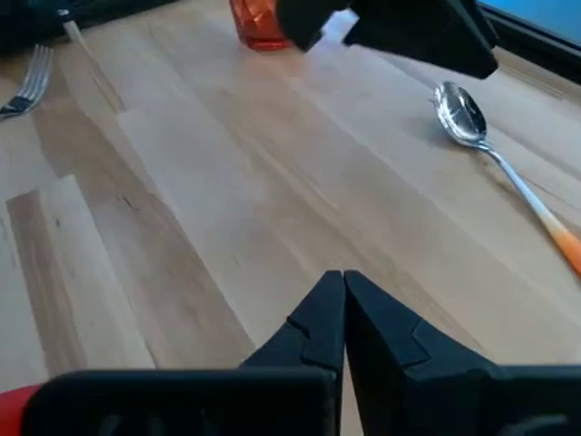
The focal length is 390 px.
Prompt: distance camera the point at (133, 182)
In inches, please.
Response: The camera is 10.6 in from the point at (133, 182).

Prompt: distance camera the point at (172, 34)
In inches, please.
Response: The camera is 15.8 in from the point at (172, 34).

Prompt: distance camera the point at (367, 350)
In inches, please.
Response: The camera is 3.0 in from the point at (367, 350).

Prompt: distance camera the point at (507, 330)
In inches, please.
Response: The camera is 7.2 in from the point at (507, 330).

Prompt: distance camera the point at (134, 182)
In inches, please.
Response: The camera is 10.6 in from the point at (134, 182).

